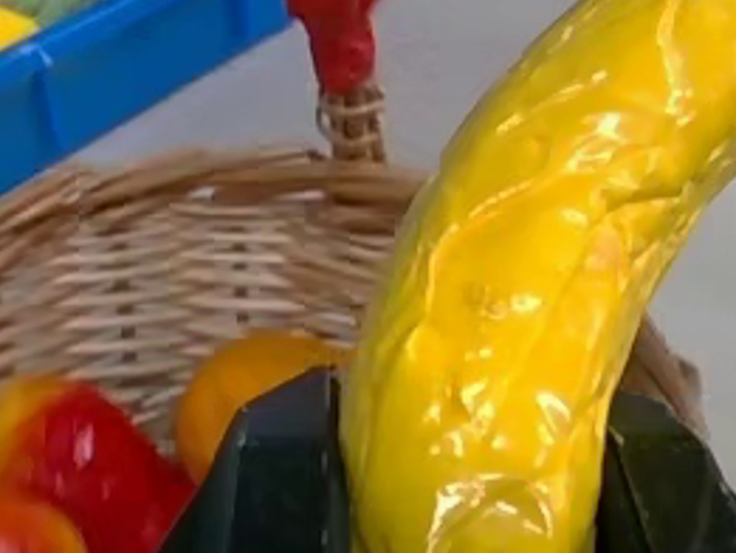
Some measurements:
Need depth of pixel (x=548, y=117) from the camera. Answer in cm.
8.1 centimeters or so.
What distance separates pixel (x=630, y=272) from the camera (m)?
That's 0.078 meters.
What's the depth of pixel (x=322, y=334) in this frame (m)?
Roughly 0.299 meters.
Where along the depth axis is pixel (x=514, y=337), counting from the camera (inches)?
Roughly 2.9 inches.
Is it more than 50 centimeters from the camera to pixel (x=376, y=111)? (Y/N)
N
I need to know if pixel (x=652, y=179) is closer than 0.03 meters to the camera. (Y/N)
N
